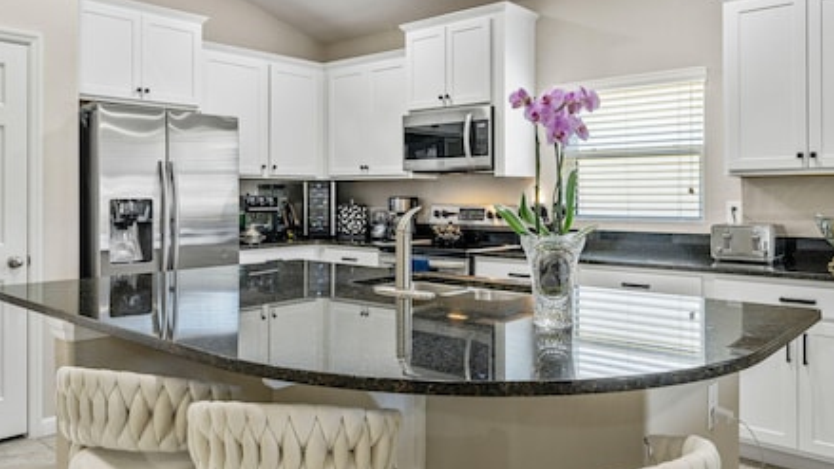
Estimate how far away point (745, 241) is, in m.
3.488
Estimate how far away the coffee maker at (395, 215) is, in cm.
541.0
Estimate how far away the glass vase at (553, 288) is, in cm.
176.3
